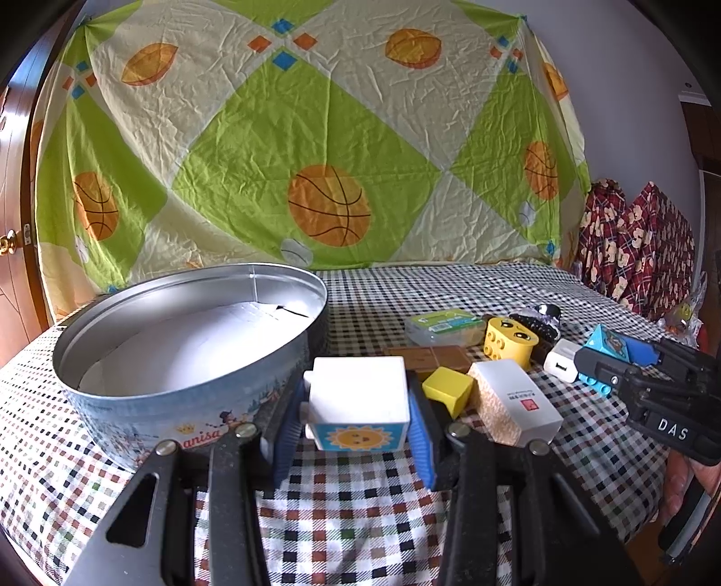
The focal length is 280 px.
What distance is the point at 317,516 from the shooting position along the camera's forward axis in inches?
4.29

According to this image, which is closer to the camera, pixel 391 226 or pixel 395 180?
pixel 395 180

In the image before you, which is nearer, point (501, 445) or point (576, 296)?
point (501, 445)

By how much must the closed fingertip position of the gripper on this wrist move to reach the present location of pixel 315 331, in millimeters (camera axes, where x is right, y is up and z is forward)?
(-23, 20, 42)

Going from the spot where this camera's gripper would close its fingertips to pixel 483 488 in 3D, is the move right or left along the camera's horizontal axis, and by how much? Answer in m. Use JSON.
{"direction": "right", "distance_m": 0.032}

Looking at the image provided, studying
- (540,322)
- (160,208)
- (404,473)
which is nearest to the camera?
(404,473)

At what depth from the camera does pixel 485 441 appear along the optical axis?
0.222 ft

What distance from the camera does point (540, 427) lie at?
0.413 feet

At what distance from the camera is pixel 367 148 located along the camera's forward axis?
0.452m

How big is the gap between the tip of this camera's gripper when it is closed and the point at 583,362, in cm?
15.9

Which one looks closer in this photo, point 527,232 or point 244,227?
point 244,227

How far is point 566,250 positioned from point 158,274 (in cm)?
104.6

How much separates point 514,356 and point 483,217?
1.449 ft

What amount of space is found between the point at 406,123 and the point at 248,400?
539mm

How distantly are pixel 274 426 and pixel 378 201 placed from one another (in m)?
0.490

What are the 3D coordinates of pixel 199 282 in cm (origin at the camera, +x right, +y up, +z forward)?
(-20.2, 3.4, 32.4)

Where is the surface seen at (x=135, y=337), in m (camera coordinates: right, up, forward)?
(-0.266, -0.036, 0.259)

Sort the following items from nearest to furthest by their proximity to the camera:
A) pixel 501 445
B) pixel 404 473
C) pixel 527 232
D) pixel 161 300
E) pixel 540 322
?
pixel 501 445, pixel 404 473, pixel 540 322, pixel 161 300, pixel 527 232

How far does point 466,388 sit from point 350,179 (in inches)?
16.79

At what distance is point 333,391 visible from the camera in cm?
10.3

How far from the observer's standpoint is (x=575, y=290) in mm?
458

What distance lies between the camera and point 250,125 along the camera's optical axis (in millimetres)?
389

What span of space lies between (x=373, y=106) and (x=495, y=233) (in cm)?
39.0

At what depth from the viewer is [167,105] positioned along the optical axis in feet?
1.071

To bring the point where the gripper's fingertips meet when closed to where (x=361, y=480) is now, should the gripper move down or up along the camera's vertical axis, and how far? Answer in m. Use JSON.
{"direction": "down", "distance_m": 0.061}

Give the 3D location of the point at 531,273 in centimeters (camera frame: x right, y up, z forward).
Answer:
(39.9, 7.8, 51.8)

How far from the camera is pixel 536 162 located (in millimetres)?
509
